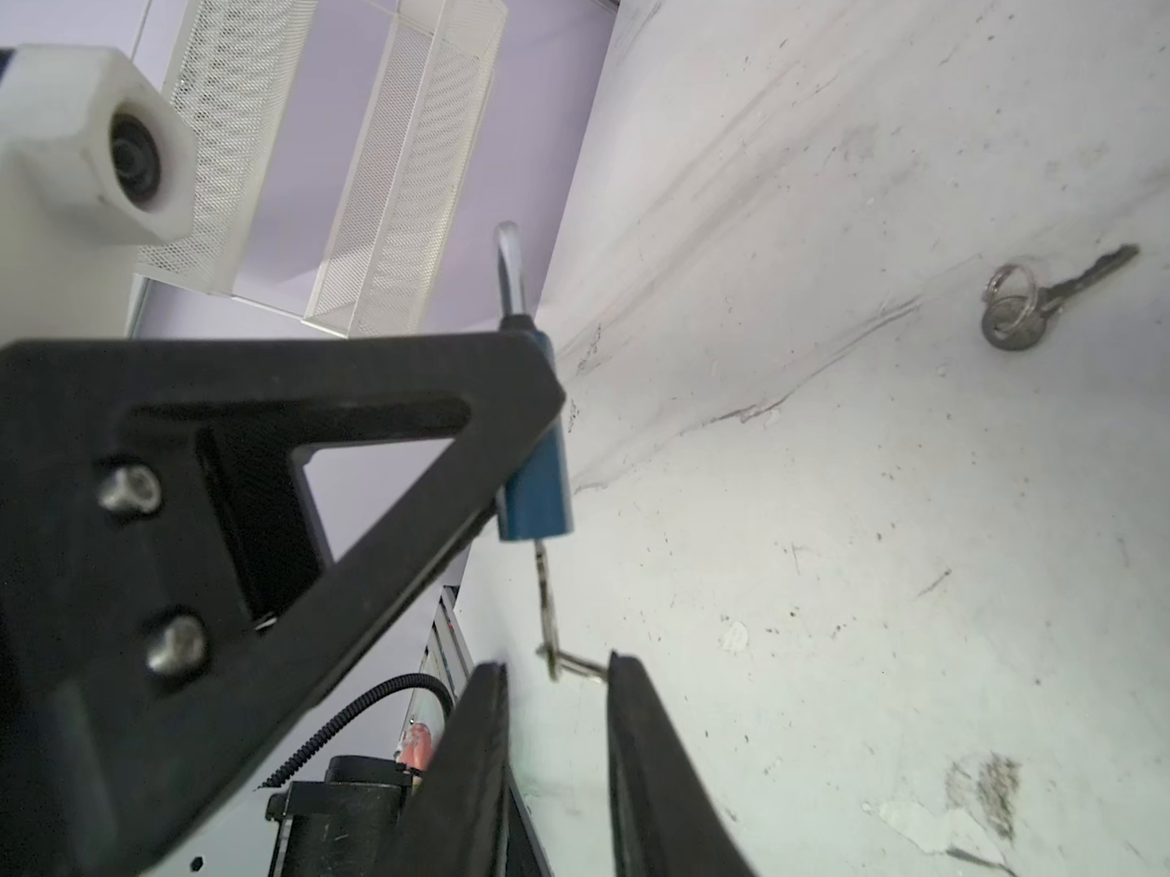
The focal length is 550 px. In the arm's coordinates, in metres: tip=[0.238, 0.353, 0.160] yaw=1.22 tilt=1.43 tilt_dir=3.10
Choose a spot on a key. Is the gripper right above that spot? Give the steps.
Key: pixel (1014, 321)
Going straight down, the gripper lands at: (545, 685)
Gap right in the picture ~ 0.053 m
Gap up in the picture ~ 0.102 m
Picture right, in the arm's axes = (cos(yaw), sin(yaw)) = (cos(1.22), sin(1.22)) = (0.344, 0.939)
Picture up, in the arm's axes = (-sin(yaw), cos(yaw)) = (-0.939, 0.344)
Move = gap right * picture right + gap up * picture up = 0.053 * (0.344, 0.939) + 0.102 * (-0.939, 0.344) = (-0.078, 0.085) m
Target = tip + move = (0.238, 0.353) + (-0.078, 0.085) = (0.160, 0.438) m
Length of the move = sqrt((-0.078)**2 + 0.085**2) = 0.115 m
Lined up (within 0.02 m)? 0.115 >= 0.02, so no
